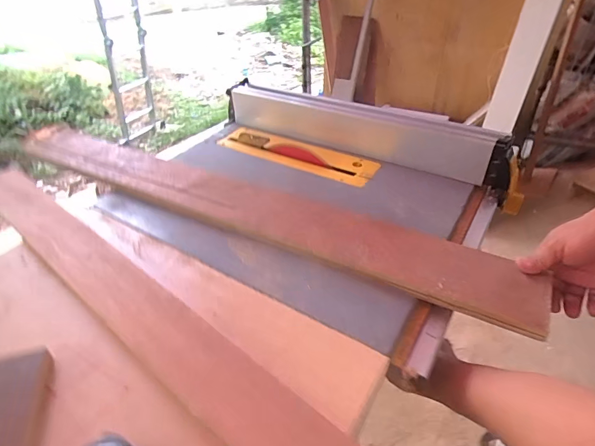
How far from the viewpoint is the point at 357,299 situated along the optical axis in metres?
0.501

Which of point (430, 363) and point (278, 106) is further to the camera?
point (278, 106)

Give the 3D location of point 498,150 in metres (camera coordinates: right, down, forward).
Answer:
(0.333, -0.121, 0.624)

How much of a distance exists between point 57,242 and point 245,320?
32.5 cm

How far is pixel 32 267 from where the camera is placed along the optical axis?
1.748 ft

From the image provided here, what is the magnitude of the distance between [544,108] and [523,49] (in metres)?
0.804

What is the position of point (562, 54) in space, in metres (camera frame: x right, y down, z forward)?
(1.418, -0.905, 2.018)

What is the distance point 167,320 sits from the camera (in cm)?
44.3

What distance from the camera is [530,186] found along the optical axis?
6.832 ft

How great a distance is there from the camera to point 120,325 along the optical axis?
445 millimetres

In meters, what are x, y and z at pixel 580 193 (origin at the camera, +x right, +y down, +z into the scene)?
(1.372, -0.146, 1.825)

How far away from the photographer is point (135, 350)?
0.420 metres

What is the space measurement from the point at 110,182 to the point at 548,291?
0.718 metres

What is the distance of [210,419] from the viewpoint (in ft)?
1.180

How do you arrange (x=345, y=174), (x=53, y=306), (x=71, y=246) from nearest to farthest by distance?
1. (x=53, y=306)
2. (x=71, y=246)
3. (x=345, y=174)

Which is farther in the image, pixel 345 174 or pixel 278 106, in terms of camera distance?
pixel 278 106

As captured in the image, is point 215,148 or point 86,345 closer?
point 86,345

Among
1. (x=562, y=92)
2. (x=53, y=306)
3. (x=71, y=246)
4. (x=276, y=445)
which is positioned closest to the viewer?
(x=276, y=445)

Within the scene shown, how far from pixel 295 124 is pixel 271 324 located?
533 mm

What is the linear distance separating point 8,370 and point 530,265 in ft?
1.996

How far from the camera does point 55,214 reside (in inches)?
24.37

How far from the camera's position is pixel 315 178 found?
70.7cm

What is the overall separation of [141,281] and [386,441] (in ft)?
3.331
